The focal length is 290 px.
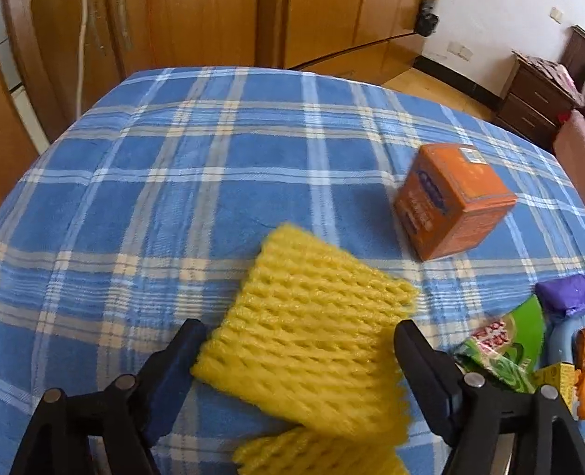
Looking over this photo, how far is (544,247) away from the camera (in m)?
0.16

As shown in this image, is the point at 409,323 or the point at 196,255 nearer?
the point at 409,323

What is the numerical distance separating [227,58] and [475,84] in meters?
1.82

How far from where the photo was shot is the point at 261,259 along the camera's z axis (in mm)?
125

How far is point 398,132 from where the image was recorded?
216 mm

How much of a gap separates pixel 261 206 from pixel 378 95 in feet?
0.61

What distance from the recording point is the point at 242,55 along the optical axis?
0.63 metres

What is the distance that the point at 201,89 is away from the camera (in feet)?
0.76

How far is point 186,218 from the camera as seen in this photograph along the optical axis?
0.494 feet

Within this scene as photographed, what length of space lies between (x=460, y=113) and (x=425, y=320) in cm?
25.6

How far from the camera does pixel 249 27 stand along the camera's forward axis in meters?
0.57

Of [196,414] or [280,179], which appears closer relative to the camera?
[196,414]

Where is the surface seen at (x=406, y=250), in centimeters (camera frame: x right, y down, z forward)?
(6.3, 0.7, 15.0)

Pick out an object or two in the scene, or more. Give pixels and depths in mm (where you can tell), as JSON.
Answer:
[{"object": "yellow foam fruit net", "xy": [306, 339]}, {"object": "blue plaid tablecloth", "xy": [143, 181], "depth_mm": 163}]

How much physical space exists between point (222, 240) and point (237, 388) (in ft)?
0.25

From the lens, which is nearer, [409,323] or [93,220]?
[409,323]

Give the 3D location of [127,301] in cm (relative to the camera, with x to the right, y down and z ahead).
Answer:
(-8.0, 3.0, 12.1)

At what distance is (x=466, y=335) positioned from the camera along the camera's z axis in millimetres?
124
